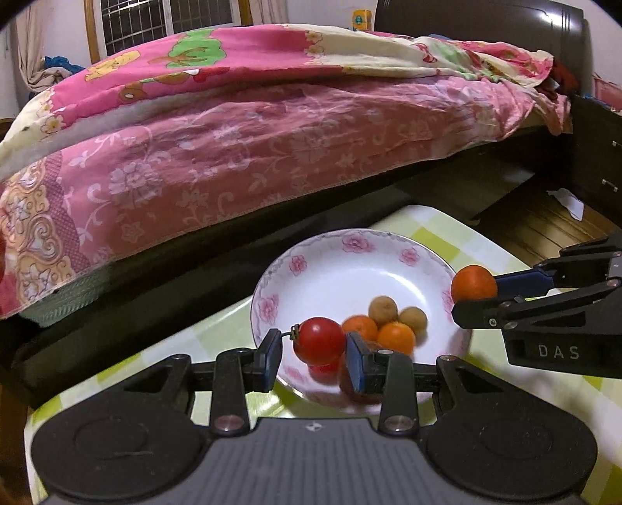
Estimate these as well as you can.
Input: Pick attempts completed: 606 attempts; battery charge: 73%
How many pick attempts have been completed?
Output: 606 attempts
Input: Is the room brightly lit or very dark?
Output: Brightly lit
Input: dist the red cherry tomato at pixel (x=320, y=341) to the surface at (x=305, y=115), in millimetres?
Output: 214
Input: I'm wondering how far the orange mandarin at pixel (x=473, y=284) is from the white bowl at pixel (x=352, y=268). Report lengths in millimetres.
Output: 136
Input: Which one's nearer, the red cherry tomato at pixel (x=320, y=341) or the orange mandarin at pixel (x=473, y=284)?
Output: red cherry tomato
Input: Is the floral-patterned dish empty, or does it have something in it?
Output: It has something in it
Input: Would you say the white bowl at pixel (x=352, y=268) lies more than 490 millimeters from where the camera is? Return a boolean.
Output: False
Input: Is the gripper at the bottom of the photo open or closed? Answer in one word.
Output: Open
